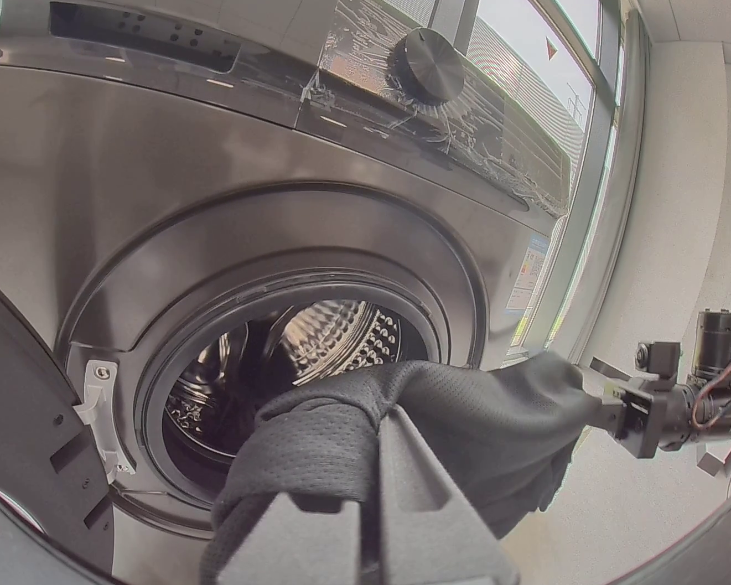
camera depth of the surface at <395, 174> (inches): 7.8
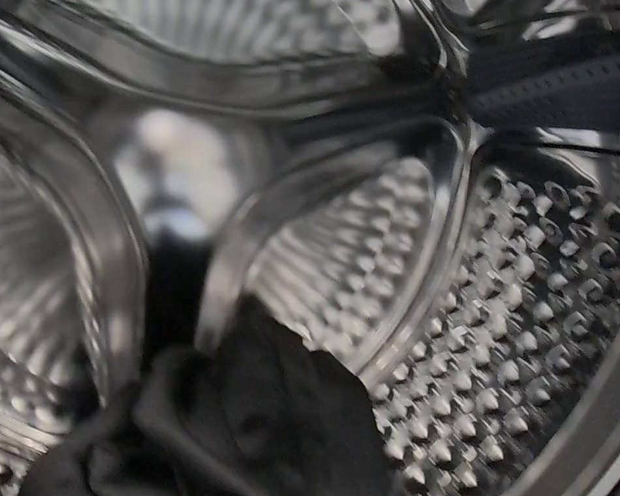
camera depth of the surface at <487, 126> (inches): 10.4
